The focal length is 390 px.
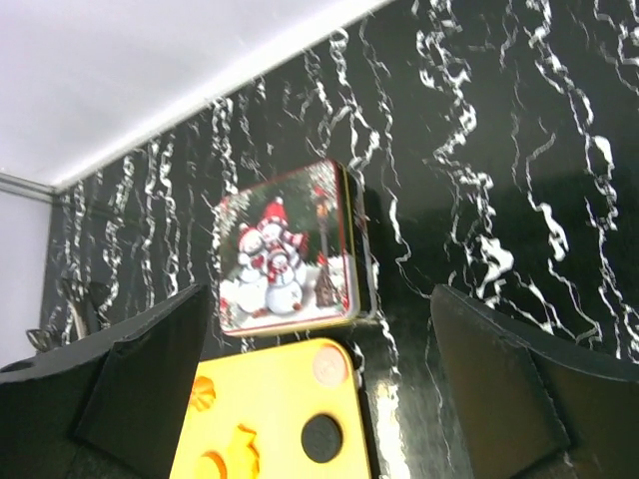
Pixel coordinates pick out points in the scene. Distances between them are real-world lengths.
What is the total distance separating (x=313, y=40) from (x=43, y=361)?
1.851 feet

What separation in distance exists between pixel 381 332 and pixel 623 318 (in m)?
0.207

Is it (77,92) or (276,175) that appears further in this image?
(77,92)

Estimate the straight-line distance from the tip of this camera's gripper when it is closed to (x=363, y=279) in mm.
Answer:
255

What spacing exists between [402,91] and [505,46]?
0.114m

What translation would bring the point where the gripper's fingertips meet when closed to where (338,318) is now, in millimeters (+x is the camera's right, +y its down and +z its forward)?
(17, 52, 224)

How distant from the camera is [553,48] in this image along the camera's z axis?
37.9 cm

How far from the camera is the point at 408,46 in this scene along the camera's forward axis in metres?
0.466

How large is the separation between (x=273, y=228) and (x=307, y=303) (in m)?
0.096

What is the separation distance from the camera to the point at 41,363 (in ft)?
0.252

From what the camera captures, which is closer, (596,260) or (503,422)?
(503,422)

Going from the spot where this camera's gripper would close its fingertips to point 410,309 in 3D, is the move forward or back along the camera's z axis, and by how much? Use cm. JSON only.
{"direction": "forward", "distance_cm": 24.8}

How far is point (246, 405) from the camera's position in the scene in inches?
18.55

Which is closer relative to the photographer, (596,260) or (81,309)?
(596,260)

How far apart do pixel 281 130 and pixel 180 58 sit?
0.198m

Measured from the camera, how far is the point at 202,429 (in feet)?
1.635

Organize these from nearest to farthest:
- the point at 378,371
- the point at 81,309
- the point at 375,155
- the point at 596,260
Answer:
the point at 596,260 → the point at 378,371 → the point at 375,155 → the point at 81,309

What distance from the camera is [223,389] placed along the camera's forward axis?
1.622ft

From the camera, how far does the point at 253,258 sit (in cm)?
43.6

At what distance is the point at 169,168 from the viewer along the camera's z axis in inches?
25.87

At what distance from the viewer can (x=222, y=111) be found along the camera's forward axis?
61.7 centimetres

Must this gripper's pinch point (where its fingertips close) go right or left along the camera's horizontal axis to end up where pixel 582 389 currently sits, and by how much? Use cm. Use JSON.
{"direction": "right", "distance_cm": 4.4}

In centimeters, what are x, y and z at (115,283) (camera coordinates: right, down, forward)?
(-35.7, 6.9, 66.6)

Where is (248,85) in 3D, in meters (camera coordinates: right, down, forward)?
(-0.116, -0.243, 0.598)

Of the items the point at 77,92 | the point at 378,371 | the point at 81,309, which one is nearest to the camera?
the point at 378,371

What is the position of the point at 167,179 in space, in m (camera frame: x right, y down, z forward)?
(-0.262, -0.108, 0.653)

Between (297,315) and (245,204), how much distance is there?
0.501 ft
